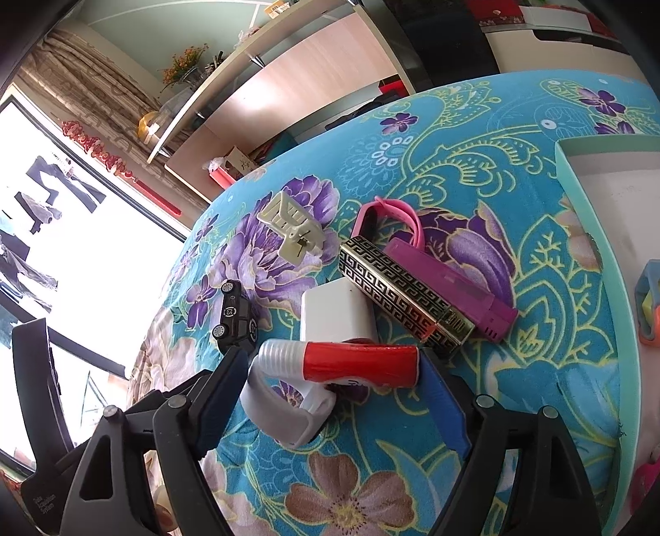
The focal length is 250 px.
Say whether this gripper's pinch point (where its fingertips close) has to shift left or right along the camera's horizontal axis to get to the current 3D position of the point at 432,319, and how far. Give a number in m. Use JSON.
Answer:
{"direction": "right", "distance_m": 0.045}

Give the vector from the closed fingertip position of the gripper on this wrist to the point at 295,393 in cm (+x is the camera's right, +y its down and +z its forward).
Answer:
(-2.2, 3.2, 1.7)

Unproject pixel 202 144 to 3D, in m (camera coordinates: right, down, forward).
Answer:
(-0.773, -0.856, 1.237)

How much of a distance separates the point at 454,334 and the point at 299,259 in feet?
0.408

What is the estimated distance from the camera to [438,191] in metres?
0.160

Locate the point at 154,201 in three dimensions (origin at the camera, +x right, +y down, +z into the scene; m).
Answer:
(-0.986, -0.466, 1.130)

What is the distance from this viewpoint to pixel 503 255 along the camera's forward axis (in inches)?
4.49

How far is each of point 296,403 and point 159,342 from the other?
10.66 inches

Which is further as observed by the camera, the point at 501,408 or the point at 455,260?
the point at 455,260

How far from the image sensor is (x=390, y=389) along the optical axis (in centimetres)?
11.8

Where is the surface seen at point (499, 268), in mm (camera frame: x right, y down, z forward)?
(91, -8, 113)

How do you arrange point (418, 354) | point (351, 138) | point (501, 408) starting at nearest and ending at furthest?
1. point (501, 408)
2. point (418, 354)
3. point (351, 138)

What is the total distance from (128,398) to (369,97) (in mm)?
1642

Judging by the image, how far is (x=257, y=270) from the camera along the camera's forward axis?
0.239 meters

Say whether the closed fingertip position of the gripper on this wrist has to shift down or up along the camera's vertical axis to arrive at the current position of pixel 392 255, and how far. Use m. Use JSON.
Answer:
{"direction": "up", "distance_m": 0.051}

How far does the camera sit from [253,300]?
0.727 ft

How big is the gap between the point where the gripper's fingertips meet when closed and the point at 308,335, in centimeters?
1.5

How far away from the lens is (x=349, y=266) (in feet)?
0.435

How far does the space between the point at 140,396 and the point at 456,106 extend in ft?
1.788

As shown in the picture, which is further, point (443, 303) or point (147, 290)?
point (147, 290)

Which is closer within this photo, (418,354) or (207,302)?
(418,354)

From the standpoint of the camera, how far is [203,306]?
270mm

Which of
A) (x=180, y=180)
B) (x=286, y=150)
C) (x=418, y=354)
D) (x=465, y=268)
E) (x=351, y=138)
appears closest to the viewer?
(x=418, y=354)

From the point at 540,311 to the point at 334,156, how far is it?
254 millimetres

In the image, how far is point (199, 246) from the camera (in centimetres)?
38.7

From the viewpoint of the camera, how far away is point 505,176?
0.428 ft

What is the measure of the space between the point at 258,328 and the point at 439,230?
0.509 ft
